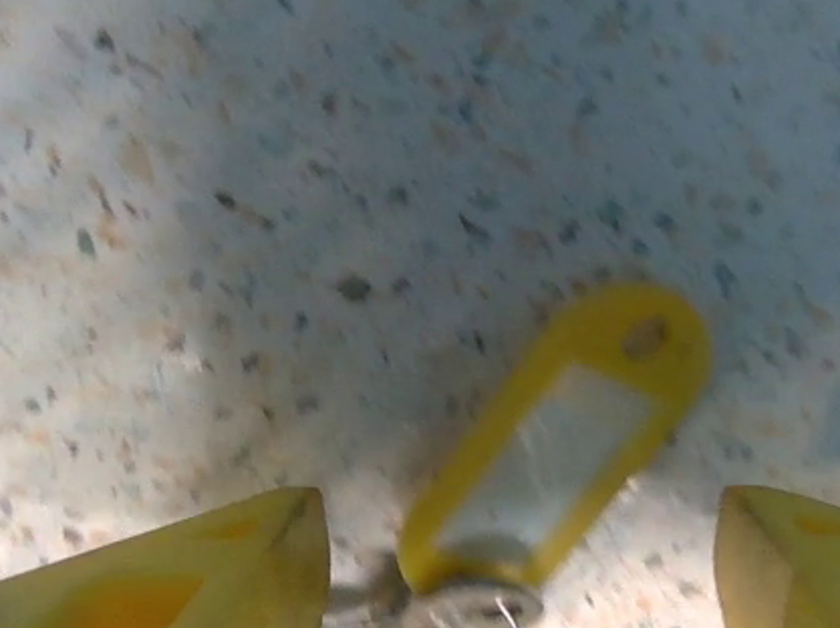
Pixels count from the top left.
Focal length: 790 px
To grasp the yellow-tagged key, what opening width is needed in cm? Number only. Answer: 2
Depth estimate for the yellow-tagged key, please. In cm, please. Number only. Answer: 9
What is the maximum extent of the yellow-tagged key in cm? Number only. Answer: 4
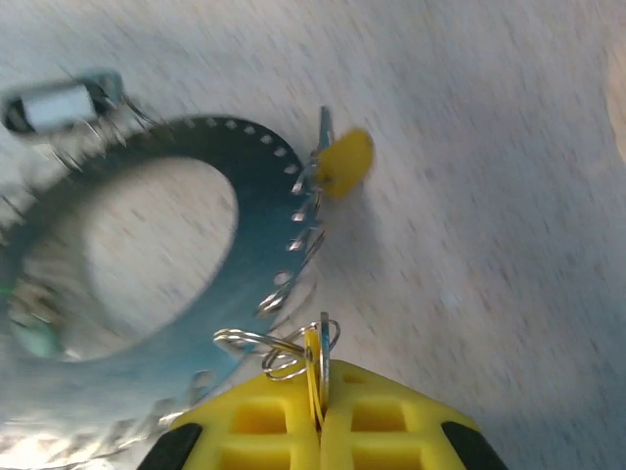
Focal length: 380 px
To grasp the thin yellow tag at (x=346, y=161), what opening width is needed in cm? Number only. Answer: 2
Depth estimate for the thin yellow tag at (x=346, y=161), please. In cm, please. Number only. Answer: 19
